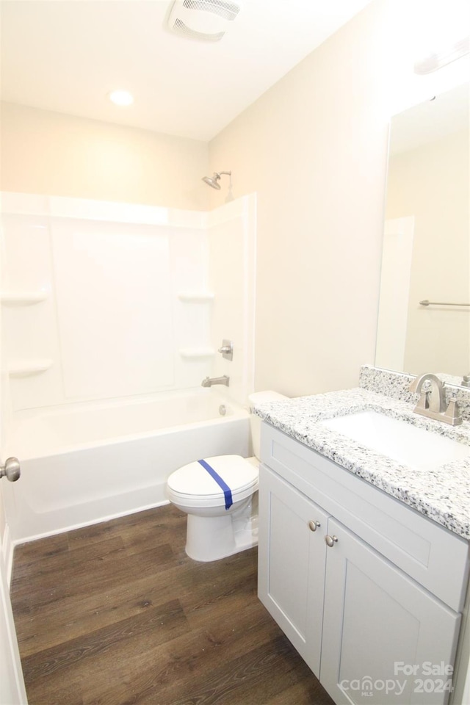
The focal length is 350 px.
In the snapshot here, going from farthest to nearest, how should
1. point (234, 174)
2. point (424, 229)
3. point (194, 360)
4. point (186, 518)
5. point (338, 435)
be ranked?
point (194, 360), point (234, 174), point (186, 518), point (424, 229), point (338, 435)

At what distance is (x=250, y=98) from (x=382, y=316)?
1.66 metres

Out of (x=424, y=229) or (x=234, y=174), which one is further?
(x=234, y=174)

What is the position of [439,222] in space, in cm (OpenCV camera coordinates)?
(72, -46, 123)

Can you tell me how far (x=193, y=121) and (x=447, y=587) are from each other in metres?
2.85

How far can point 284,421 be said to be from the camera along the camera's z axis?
1.18 meters

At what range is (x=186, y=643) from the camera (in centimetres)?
137

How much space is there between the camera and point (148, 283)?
2.79 m

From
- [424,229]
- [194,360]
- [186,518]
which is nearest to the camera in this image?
[424,229]

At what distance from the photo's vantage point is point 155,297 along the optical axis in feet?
9.28

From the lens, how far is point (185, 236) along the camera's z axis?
2.88m

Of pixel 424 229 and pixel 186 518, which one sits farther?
pixel 186 518

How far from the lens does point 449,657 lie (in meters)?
0.72

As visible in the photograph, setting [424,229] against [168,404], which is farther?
[168,404]

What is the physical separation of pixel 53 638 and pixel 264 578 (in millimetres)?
867

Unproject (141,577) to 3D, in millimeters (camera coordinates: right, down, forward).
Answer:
(-453, 1089, 1684)

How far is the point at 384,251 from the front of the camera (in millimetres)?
1439

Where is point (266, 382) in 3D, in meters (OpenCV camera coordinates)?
(0.21, 0.20, 2.33)

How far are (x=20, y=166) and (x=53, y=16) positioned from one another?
104 centimetres

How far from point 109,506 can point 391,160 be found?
2.30 meters

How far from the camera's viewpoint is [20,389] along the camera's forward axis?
2.46m

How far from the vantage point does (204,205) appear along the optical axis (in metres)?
2.93

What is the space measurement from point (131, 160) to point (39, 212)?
30.3 inches
